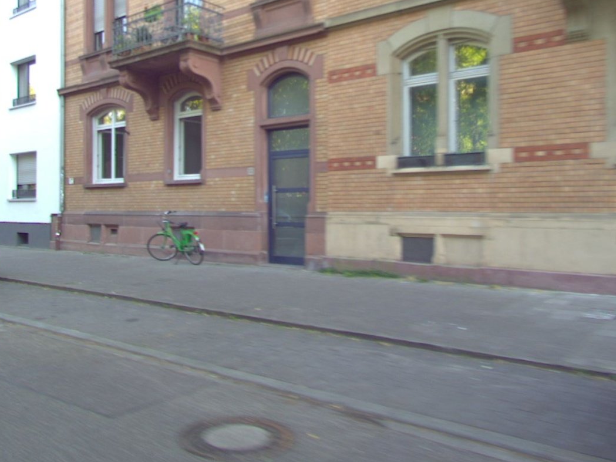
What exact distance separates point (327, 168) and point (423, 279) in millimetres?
2745

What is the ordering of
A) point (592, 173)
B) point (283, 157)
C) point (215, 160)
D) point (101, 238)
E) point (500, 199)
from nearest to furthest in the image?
point (592, 173) → point (500, 199) → point (283, 157) → point (215, 160) → point (101, 238)

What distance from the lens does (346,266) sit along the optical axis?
10.9m

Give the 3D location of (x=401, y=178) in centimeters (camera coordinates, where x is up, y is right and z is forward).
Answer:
(90, 163, 1040)

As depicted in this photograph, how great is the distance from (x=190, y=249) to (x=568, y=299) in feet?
24.4

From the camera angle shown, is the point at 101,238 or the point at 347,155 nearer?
the point at 347,155

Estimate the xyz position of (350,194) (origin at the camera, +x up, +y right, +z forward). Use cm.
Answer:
(68, 78, 1101)

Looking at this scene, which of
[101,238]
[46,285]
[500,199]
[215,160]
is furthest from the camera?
[101,238]

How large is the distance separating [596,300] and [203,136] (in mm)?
8510

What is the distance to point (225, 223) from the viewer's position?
12821 mm

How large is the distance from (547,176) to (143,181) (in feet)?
31.3

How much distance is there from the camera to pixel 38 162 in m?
17.4

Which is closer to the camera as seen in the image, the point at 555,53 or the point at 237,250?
the point at 555,53

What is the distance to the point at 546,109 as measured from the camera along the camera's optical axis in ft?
29.5

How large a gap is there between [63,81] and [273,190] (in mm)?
8690

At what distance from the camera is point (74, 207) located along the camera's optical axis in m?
16.5

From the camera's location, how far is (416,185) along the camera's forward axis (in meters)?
10.2

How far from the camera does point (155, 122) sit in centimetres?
1425

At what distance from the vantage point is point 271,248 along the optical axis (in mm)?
12465

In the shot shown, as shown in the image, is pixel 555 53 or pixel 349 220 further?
pixel 349 220

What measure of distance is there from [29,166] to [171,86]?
738 centimetres

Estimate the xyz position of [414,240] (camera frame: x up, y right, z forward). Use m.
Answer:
(-0.16, 1.82, 10.41)

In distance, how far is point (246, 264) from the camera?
12.4 m
